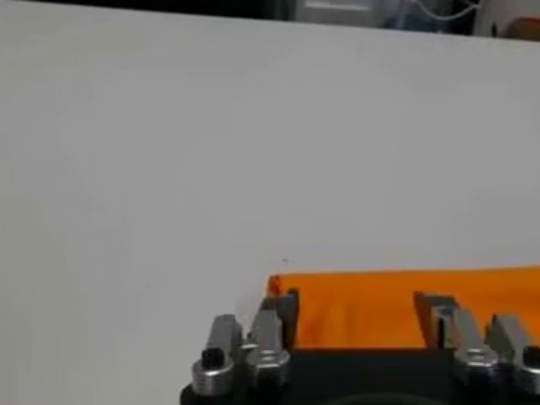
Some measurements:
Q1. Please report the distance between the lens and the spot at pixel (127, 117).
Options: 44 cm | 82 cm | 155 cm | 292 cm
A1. 44 cm

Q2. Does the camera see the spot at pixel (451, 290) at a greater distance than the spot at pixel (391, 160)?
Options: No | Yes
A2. No

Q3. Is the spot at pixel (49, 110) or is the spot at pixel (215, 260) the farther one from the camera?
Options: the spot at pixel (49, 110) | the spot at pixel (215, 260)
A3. the spot at pixel (49, 110)

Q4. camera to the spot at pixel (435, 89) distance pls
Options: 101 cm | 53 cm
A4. 53 cm

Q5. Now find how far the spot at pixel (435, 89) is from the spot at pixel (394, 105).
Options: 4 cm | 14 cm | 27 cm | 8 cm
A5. 8 cm

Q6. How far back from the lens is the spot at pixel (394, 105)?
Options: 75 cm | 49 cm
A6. 49 cm

